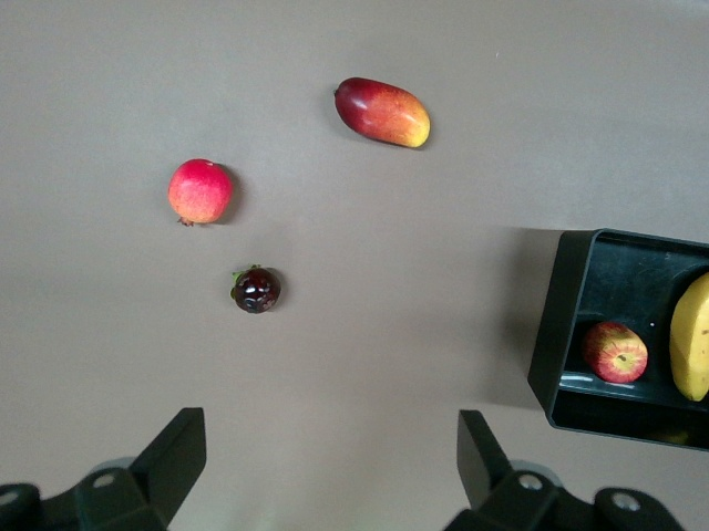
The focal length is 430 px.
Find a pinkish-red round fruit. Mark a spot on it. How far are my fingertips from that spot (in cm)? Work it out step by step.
Where the fingertips would meet: pixel (331, 432), depth ≈ 16.4 cm
Pinkish-red round fruit: pixel (201, 191), depth ≈ 50.8 cm
Ahead = object depth - fingertip depth = 50.8 - 16.4 = 34.4 cm
Right of the fingertips ≈ -17.6 cm
Down from the fingertips ≈ -15.5 cm
Distance = √(ahead² + right² + down²) = √(34.4² + (-17.6)² + (-15.5)²) = 41.6 cm
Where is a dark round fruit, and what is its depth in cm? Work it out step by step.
Location: (256, 290)
Opposite edges: (247, 312), (265, 269)
Size in the image = √((265 - 247)² + (312 - 269)²) = 47 px
Physical size ≈ 6.0 cm
Distance = focal length × physical size / size in the image = 430 × 6.0 / 47 = 54.9 cm
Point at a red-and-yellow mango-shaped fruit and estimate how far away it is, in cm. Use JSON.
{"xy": [382, 111], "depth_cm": 49.6}
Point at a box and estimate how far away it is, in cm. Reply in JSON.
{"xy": [567, 320], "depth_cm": 49.7}
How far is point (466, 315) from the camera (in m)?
0.592
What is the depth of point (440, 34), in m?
0.532
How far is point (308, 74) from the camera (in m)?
0.546
